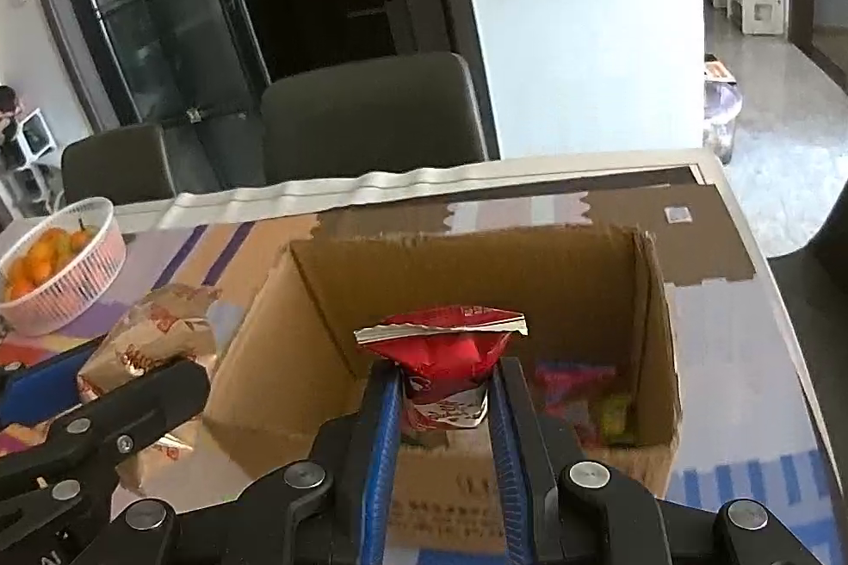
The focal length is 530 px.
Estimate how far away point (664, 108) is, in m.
1.369
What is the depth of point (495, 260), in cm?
32.4
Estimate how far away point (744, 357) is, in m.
0.370
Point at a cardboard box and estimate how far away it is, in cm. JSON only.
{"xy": [587, 289], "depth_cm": 32.4}
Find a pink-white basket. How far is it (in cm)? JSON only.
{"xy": [46, 308], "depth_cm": 56.2}
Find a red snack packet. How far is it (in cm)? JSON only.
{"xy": [448, 351], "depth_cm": 11.6}
